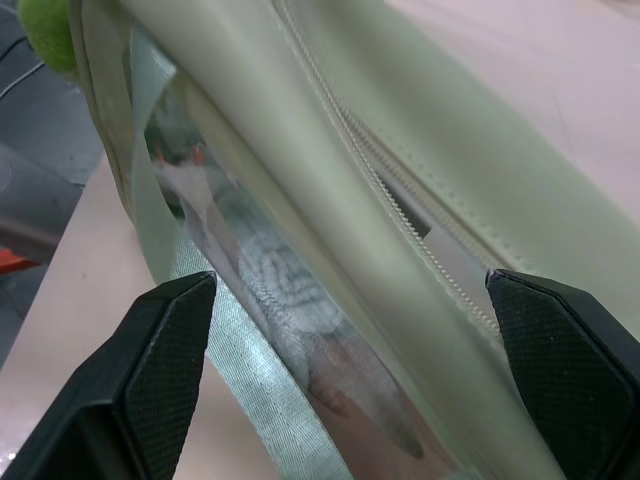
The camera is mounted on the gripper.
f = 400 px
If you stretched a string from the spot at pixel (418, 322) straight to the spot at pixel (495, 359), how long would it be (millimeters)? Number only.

19

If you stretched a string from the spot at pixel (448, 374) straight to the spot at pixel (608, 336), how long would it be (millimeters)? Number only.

32

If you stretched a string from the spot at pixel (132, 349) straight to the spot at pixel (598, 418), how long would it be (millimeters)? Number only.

76

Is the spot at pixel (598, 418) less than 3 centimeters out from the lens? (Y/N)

N

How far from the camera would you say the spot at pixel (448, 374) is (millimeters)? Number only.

87

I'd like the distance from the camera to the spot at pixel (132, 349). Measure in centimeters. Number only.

6.4

